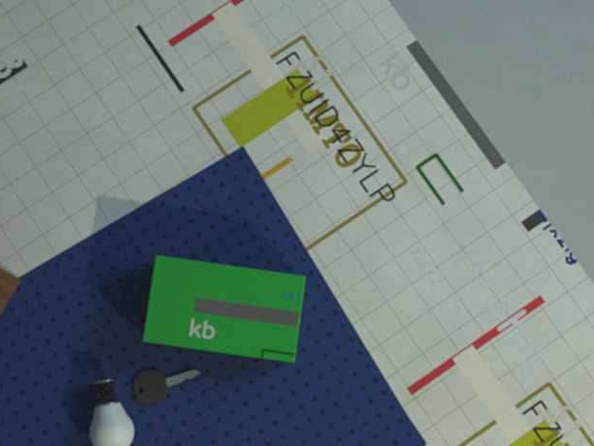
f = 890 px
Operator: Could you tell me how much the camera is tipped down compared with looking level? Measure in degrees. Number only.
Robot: 82
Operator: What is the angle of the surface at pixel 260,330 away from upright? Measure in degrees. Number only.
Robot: 90
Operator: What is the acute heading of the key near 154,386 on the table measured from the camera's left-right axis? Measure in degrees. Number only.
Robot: 18
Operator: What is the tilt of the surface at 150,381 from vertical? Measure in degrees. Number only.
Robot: 90
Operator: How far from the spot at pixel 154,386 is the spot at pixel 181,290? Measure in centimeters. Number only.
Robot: 8
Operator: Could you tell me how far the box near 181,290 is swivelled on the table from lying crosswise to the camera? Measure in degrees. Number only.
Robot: 7
